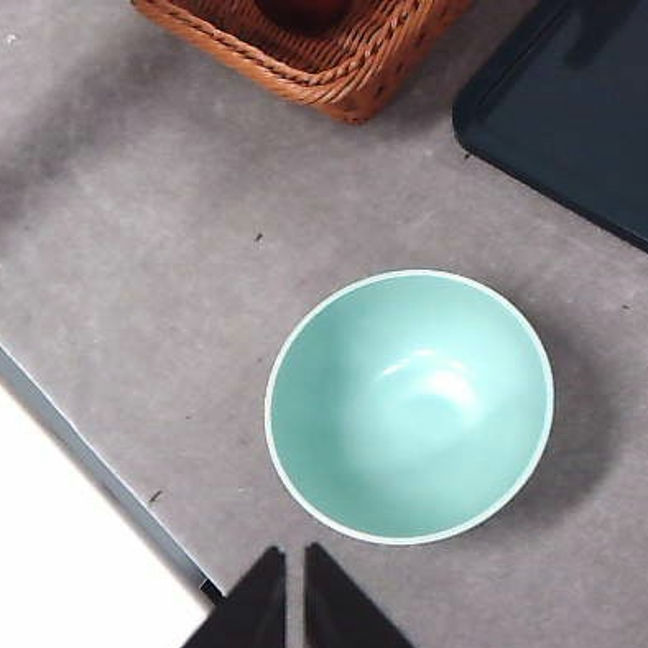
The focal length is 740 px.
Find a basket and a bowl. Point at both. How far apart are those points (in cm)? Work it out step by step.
Basket: at (346, 73), depth ≈ 36.7 cm
Bowl: at (411, 393), depth ≈ 36.4 cm
Gap across the image ≈ 16.2 cm
Depth gap = 36.7 - 36.4 = 0.3 cm
Straight-line distance = sqrt(gap across the image^2 + depth gap^2) = sqrt(16.2^2 + 0.3^2) = 16.2 cm
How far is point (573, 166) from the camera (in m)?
0.373
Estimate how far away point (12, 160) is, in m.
0.518
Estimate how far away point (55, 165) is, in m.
0.502
